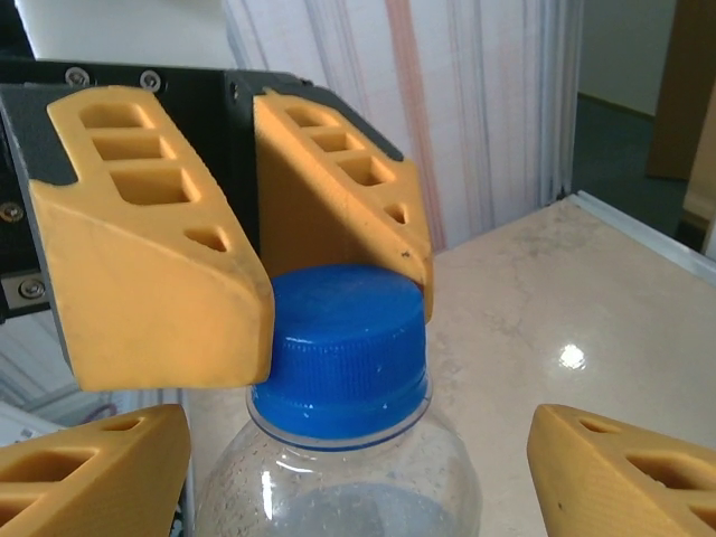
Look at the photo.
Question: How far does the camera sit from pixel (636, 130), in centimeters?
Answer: 228.5 cm

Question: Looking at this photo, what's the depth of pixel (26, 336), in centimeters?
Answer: 65.4 cm

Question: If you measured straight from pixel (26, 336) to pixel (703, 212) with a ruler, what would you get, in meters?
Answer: 1.030 m

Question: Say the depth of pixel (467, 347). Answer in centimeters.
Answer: 59.3 cm

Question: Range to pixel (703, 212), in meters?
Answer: 0.653 m

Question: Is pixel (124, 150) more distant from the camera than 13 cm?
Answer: No

